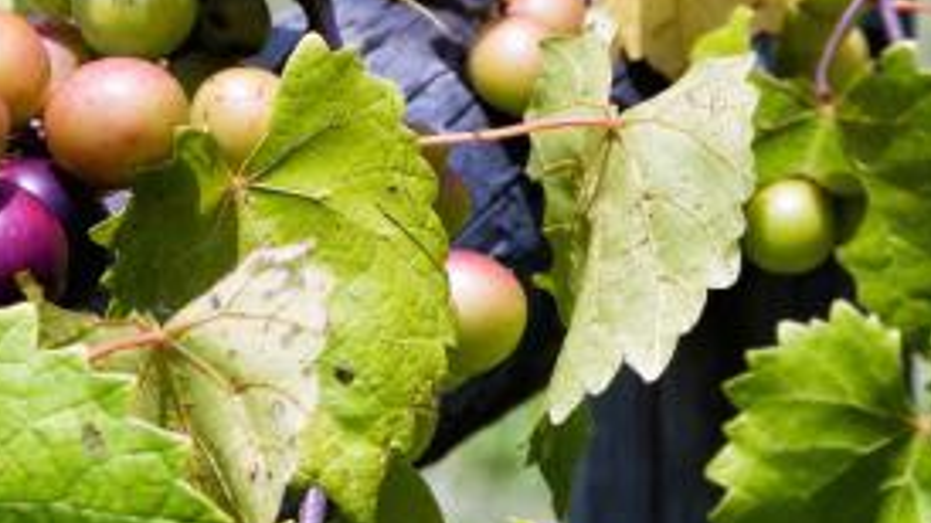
### Ignore everything else; how wide is the vine leaf at (348, 236)? In centimeters, please. Tell me briefly.
Around 6.8 cm, I'd say.

### So how far away from us is the vine leaf at (348, 236) in this picture? In centimeters, please. Tell me briefly.
Approximately 63.5 cm.

